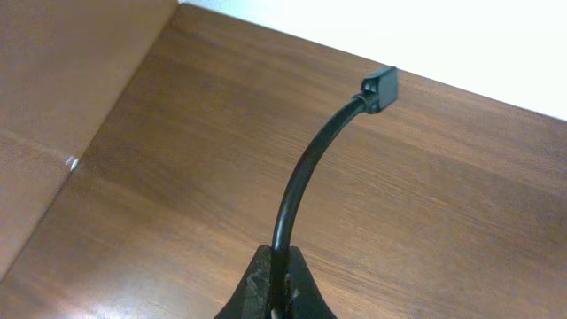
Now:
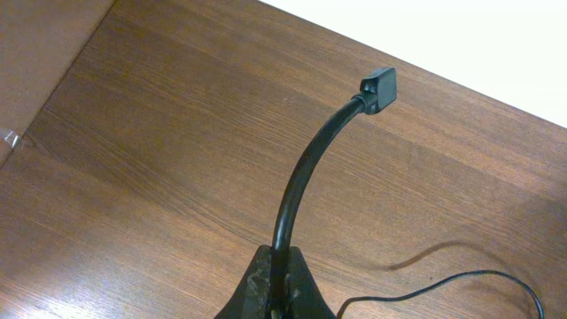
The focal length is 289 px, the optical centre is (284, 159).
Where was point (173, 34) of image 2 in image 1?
[204, 65]
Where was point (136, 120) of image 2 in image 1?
[173, 142]
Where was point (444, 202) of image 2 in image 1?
[470, 211]
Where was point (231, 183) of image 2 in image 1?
[259, 197]
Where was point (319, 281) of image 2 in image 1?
[344, 290]
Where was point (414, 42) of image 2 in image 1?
[427, 58]
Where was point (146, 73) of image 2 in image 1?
[182, 101]
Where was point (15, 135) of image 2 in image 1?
[73, 159]
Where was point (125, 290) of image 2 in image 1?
[163, 297]
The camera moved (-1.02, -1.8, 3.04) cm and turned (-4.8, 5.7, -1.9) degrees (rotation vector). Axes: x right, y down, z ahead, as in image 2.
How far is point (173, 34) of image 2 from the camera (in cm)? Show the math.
Match in image 1: (204, 65)
Lens distortion: small
With the camera's turn undone = (204, 65) rotated by (4.8, -5.7, 1.9) degrees = (173, 30)
Parallax in y = 30 - 34 = -4 px, too small to triangulate
Depth by eye ≈ 53.5 cm
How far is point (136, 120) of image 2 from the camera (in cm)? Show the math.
Match in image 1: (173, 142)
Lens distortion: small
With the camera's turn undone = (173, 142) rotated by (4.8, -5.7, 1.9) degrees = (138, 112)
Parallax in y = 112 - 120 = -8 px, too small to triangulate
Depth by eye ≈ 49.3 cm
